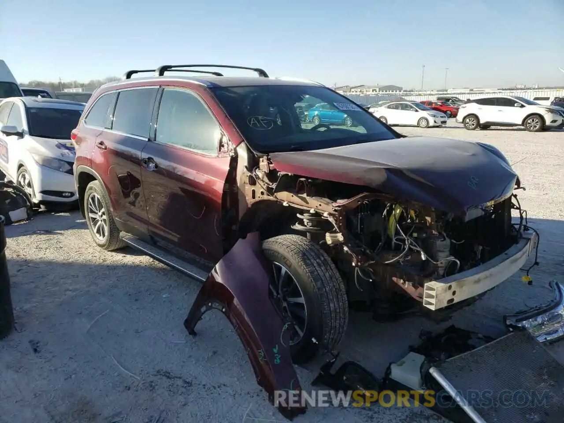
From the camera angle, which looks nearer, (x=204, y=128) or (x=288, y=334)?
(x=288, y=334)

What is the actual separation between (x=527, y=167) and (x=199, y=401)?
9818 millimetres

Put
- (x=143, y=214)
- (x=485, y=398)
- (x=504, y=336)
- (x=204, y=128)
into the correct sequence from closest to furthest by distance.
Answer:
(x=485, y=398)
(x=504, y=336)
(x=204, y=128)
(x=143, y=214)

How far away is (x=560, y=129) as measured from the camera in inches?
814

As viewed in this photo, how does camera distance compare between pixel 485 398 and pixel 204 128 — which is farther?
pixel 204 128

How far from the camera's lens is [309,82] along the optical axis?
15.8 feet

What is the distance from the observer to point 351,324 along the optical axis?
3.76 m

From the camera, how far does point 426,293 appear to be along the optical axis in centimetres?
263

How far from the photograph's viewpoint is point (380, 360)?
328 centimetres

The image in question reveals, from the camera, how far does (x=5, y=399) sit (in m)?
2.91

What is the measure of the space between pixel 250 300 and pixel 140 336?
1.20 m

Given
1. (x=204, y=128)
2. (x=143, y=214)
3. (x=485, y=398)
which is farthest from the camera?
(x=143, y=214)

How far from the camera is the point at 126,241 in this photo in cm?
496

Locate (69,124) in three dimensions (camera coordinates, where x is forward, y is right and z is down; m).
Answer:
(8.34, -3.85, -1.57)

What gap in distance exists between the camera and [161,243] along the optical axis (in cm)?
446

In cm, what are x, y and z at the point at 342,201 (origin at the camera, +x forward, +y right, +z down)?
(287, 38, -6)

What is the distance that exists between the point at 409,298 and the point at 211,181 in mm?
1702

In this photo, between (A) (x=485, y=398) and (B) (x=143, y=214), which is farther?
(B) (x=143, y=214)

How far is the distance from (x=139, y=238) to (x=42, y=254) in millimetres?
1557

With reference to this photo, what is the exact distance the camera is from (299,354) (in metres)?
3.05

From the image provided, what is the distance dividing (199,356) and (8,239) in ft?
13.7

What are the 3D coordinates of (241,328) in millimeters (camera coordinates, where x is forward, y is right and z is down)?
(2928, -257, 743)

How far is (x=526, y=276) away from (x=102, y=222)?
4599mm
